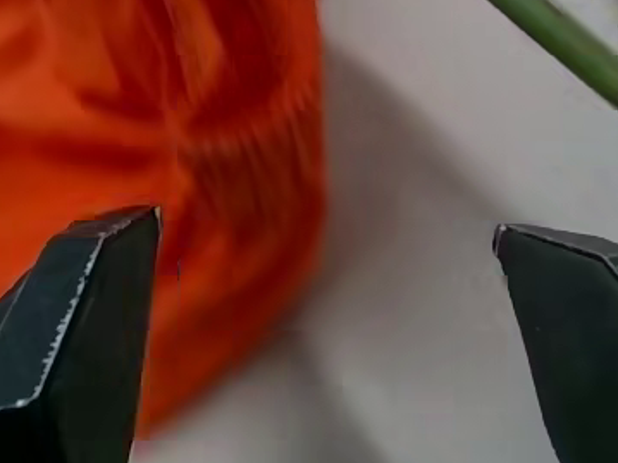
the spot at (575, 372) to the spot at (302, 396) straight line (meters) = 0.073
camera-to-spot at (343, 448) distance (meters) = 0.136
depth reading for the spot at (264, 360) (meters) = 0.151
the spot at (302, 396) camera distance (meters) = 0.145
